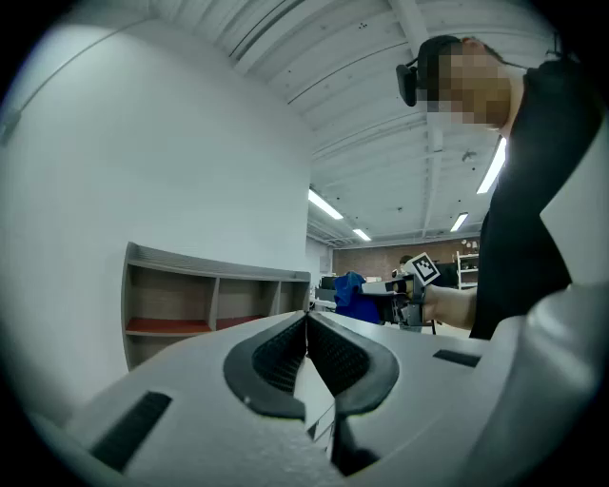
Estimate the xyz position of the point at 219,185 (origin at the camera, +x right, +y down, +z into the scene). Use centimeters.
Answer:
(-43.4, -28.3, 63.7)

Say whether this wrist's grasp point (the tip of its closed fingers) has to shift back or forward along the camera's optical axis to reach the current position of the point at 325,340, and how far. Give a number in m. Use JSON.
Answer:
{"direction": "back", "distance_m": 0.025}

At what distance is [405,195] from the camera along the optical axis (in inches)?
99.34

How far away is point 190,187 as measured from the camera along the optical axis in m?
0.53

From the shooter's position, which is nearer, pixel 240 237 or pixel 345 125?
pixel 240 237

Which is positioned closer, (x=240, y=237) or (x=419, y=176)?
(x=240, y=237)

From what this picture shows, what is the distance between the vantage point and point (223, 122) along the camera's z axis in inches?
25.14

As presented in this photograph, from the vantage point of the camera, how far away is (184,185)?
0.50m

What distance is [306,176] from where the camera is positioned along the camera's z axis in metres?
1.26

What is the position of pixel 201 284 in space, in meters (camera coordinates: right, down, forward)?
(-0.452, 0.188, 0.532)

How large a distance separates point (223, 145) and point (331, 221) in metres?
3.36

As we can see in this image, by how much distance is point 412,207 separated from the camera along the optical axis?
2.89 m

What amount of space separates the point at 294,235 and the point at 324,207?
152.9 cm

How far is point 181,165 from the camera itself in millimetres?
487

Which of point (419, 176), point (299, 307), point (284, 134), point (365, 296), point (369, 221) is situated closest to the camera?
point (365, 296)

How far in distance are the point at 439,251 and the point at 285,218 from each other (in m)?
5.24

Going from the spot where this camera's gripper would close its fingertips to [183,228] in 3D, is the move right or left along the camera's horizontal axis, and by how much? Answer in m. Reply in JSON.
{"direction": "left", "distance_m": 0.523}

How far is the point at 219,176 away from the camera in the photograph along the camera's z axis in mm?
638

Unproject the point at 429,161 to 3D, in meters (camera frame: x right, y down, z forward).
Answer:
(1.863, -1.210, 1.581)

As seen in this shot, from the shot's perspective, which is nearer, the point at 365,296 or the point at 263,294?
the point at 365,296

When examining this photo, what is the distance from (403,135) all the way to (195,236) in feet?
7.60

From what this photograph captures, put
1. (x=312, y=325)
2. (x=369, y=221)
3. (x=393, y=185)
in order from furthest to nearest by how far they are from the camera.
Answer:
(x=369, y=221) > (x=393, y=185) > (x=312, y=325)

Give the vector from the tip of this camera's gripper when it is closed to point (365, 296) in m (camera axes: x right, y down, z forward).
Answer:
(0.130, 0.071, 0.190)

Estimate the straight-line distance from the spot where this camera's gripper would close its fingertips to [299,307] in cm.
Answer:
88.3

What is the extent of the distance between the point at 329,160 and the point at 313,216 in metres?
1.75

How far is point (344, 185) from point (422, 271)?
100.54 inches

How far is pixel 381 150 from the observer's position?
5.482 feet
